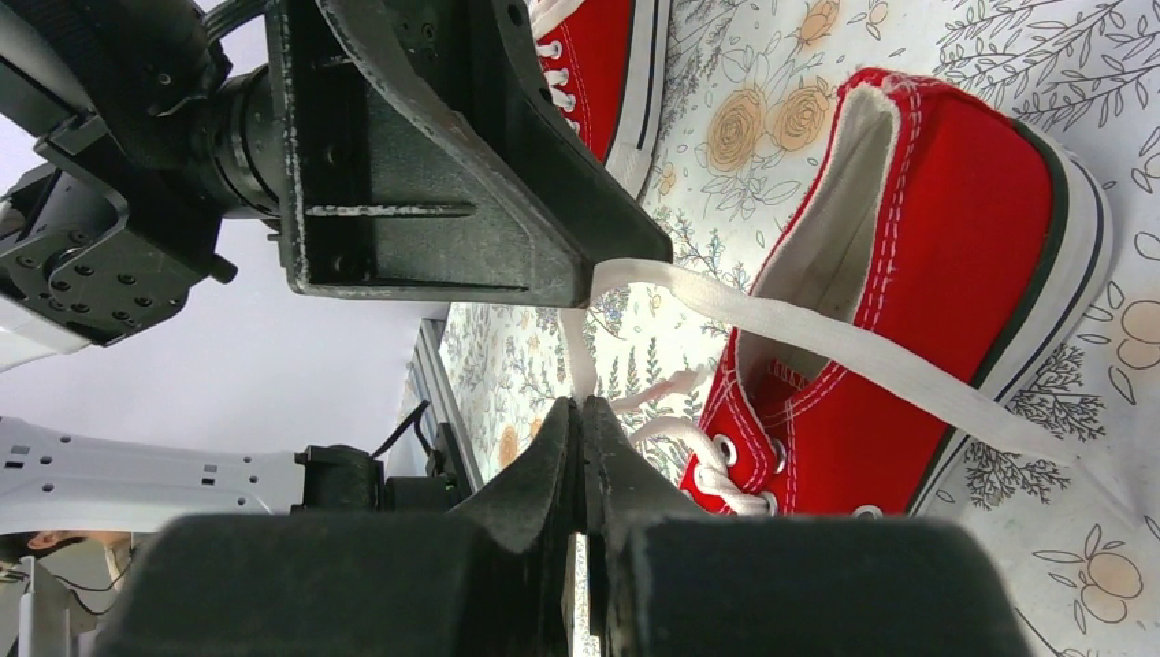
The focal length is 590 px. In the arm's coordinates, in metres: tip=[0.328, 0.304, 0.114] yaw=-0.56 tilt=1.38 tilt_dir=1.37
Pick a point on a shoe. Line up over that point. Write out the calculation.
Shoe: pixel (598, 37)
Where the gripper would land: (724, 420)
Gap right in the picture ≈ -0.096 m
Gap up in the picture ≈ 0.225 m
Picture right, in the arm's axes = (cos(yaw), sin(yaw)) = (cos(-0.56), sin(-0.56)) = (0.847, -0.531)
Picture up, in the arm's axes = (-sin(yaw), cos(yaw)) = (0.531, 0.847)
Move = gap right × picture right + gap up × picture up = -0.096 × (0.847, -0.531) + 0.225 × (0.531, 0.847) = (0.038, 0.242) m
Target = tip + move = (0.328, 0.304) + (0.038, 0.242) = (0.366, 0.546) m
Length of the move = √(0.038² + 0.242²) = 0.245 m
Lined up already (within 0.02 m)? 0.245 ≥ 0.02, so no
